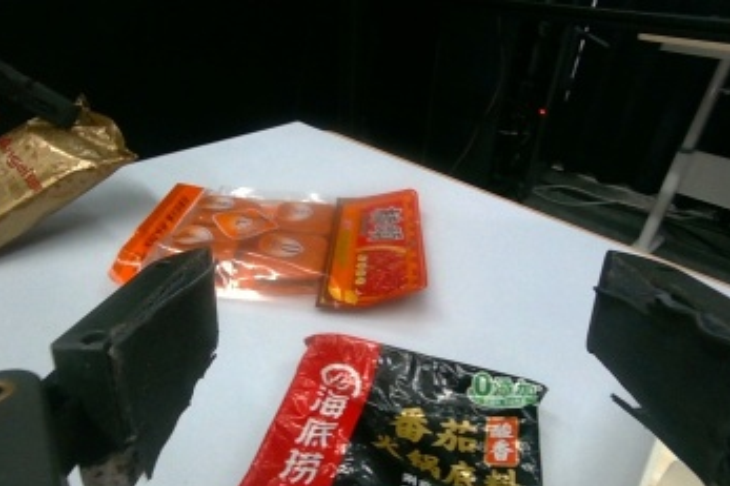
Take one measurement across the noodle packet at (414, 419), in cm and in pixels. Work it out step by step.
True span ~ 14.6 cm
Edges: (274, 419), (537, 419)
Span in pixels = 537 - 274 = 263 px
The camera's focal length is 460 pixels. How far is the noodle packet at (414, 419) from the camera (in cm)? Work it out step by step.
Depth = focal length * true span / span in pixels = 460 * 14.6 / 263 = 25.5 cm
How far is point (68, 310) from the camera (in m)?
0.348
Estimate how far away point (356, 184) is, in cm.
56.2
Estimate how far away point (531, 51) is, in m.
1.938
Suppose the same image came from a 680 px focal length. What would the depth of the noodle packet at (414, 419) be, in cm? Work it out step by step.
Depth = focal length * true span / span in pixels = 680 * 14.6 / 263 = 37.7 cm
